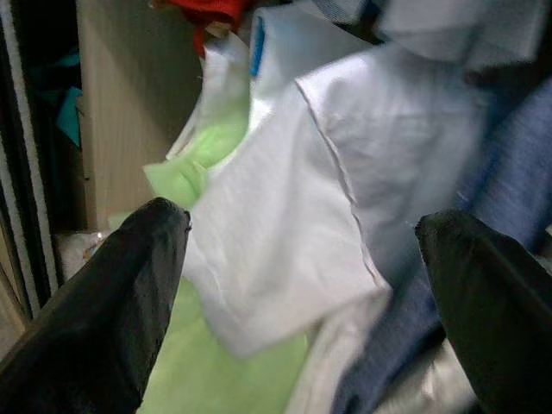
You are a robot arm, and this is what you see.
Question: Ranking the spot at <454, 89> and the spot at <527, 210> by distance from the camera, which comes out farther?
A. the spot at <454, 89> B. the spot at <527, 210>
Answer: A.

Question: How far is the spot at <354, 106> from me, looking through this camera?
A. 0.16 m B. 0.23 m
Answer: B.

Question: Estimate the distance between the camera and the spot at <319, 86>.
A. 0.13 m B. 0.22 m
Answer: B.

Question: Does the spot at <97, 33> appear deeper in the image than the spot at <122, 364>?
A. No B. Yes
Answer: B.

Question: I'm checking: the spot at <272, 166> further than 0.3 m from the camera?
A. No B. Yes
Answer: A.

